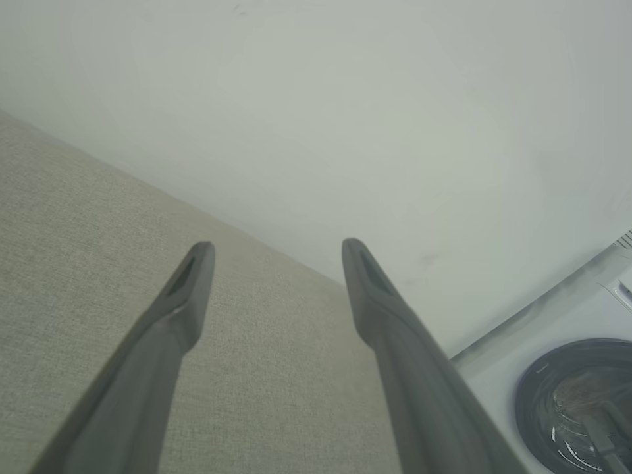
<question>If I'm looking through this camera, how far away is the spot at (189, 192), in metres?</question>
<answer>About 0.616 m from the camera.</answer>
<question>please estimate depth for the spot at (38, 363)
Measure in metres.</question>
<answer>I'd say 0.177 m.</answer>
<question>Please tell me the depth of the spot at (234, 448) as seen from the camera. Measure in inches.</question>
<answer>Estimated at 9.1 in.</answer>
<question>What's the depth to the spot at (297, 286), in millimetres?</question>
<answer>The depth is 479 mm.</answer>
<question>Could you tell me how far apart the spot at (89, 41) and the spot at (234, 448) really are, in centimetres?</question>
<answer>Around 56.9 cm.</answer>
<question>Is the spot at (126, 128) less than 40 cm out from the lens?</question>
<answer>Nope.</answer>
